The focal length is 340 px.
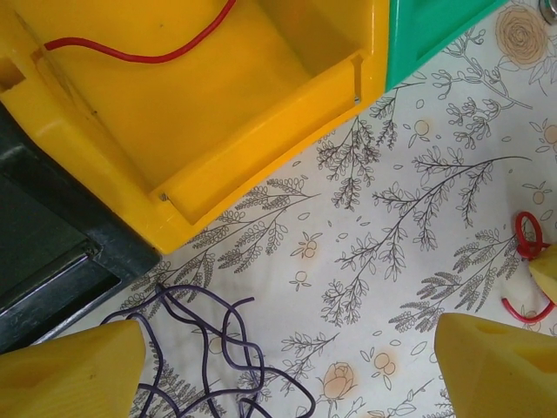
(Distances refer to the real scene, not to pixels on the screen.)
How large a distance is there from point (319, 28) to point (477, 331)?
0.13 meters

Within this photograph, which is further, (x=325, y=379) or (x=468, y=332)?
(x=325, y=379)

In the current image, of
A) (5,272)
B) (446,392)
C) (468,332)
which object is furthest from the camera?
(446,392)

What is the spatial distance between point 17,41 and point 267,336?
0.482ft

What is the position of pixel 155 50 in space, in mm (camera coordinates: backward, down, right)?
(-160, -76, -60)

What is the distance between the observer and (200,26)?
16.5 centimetres

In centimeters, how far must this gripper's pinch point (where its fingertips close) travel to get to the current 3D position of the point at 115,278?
6.8

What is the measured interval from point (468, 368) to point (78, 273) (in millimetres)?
118

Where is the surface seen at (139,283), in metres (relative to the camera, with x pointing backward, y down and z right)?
(-0.156, 0.034, -0.066)

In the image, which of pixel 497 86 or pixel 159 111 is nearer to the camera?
pixel 159 111

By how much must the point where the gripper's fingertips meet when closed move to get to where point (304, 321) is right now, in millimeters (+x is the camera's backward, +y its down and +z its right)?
(-78, 23, 10)

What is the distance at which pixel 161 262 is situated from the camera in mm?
159

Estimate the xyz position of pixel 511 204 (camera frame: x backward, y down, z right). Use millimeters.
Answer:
(-203, -3, 139)

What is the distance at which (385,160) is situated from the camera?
0.19 m

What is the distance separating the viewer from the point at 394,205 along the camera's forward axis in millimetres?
186

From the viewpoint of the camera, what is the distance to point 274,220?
0.17 meters

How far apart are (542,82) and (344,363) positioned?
213mm

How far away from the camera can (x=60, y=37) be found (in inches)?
5.94

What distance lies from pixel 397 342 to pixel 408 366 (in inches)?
0.58

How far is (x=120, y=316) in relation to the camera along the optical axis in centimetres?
15.3

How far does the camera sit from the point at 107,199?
0.324 ft

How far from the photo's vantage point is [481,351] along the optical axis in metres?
0.07

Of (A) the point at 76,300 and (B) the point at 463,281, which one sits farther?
(B) the point at 463,281

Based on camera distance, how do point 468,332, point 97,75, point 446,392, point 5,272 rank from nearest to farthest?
point 468,332 < point 5,272 < point 97,75 < point 446,392

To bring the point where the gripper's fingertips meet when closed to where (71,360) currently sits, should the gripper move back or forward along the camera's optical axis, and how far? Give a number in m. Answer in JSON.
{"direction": "back", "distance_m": 0.023}

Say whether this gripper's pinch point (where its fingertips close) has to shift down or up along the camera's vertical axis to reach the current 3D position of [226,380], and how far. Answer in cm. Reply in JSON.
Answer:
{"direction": "down", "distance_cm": 4.8}

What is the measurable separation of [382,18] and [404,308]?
5.57 inches
